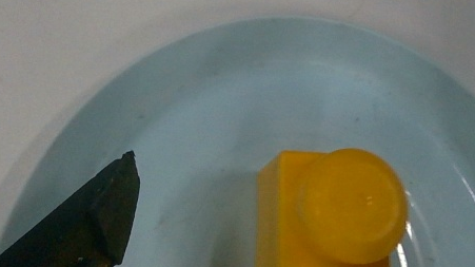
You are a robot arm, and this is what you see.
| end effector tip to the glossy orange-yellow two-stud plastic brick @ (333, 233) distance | 1.4 centimetres |
